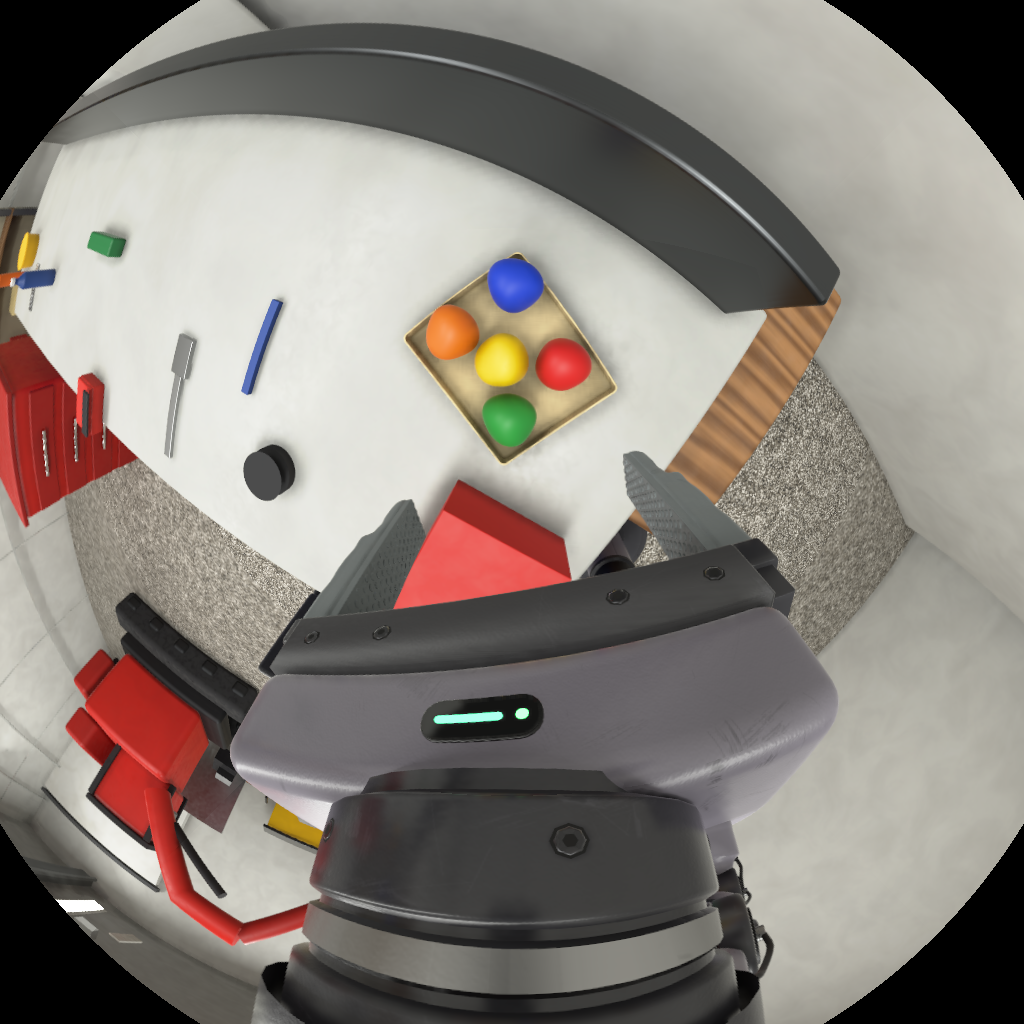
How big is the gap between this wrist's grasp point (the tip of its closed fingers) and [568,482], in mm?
437

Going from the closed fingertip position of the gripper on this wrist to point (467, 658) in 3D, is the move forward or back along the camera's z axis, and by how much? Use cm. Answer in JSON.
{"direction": "back", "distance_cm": 12.4}

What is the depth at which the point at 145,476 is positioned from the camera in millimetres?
1645

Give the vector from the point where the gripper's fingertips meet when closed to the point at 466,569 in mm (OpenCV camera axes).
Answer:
(-72, 94, 351)

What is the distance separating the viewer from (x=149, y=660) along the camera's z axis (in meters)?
1.975

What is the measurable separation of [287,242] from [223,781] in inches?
240.88

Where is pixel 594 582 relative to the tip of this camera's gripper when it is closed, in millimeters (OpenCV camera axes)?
(13, 22, -113)

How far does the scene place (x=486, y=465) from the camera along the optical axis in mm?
603

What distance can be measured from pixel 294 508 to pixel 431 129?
741 mm

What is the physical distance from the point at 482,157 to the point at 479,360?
363mm

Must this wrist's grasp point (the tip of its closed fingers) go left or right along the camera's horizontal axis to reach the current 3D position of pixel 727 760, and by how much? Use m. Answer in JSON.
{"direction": "right", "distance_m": 0.024}

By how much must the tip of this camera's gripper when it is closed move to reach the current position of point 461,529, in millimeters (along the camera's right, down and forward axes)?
(-76, 33, 323)

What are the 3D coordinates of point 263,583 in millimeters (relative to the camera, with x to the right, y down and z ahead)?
(-1619, 466, 1938)

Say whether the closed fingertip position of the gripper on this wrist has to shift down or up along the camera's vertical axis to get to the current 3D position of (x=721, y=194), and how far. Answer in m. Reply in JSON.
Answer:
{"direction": "up", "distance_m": 0.310}

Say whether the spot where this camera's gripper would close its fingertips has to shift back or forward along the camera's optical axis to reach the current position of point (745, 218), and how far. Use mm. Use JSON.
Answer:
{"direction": "forward", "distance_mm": 41}

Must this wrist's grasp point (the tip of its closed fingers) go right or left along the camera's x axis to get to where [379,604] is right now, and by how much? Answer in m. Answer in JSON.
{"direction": "left", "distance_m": 0.055}

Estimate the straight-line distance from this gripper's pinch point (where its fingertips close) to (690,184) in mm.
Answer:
376

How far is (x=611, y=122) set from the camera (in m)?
0.194

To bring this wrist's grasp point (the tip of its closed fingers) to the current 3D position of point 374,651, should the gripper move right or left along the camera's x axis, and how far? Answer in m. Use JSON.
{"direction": "left", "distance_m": 0.032}

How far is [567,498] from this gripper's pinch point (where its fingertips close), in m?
0.448
